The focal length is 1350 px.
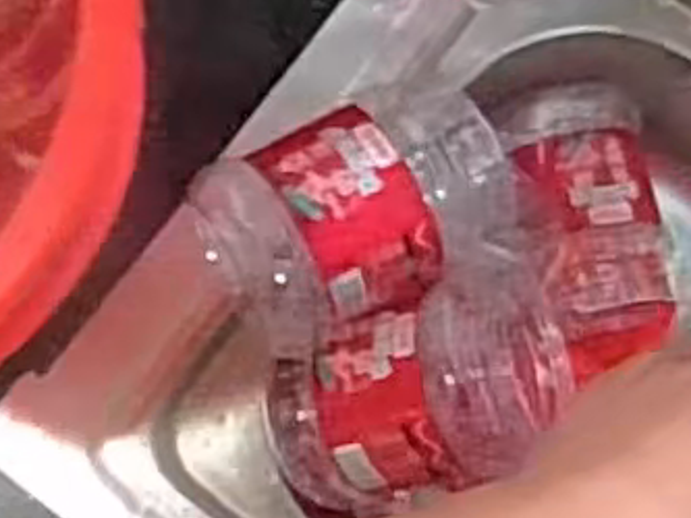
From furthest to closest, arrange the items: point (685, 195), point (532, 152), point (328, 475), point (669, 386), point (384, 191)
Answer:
point (685, 195), point (532, 152), point (328, 475), point (384, 191), point (669, 386)

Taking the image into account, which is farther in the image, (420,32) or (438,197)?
(420,32)

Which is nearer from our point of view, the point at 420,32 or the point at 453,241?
the point at 453,241

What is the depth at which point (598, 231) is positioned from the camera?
74.0 centimetres

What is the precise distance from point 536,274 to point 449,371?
114 millimetres

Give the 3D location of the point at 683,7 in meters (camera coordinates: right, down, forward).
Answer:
(0.167, -0.125, 0.686)

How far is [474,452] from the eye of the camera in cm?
61.0

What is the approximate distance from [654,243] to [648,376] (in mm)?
276

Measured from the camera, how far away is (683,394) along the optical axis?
469 mm

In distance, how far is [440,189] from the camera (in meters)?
0.59

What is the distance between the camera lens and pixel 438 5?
26.21 inches

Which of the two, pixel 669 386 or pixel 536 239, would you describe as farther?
pixel 536 239

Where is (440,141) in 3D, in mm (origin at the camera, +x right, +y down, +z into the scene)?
(41, -51, 594)

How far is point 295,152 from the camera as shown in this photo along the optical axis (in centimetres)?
58.8

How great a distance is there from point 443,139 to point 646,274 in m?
0.20

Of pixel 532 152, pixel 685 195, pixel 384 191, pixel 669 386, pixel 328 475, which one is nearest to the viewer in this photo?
pixel 669 386

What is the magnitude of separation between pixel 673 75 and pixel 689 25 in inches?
5.83

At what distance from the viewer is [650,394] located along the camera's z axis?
1.548ft

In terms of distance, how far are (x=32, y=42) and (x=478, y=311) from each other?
0.840ft

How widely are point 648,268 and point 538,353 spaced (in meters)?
0.10

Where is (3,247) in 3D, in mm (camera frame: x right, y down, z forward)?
(-108, -4, 422)

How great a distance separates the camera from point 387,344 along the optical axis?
2.045 ft

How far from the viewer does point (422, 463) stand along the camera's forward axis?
62.1 cm
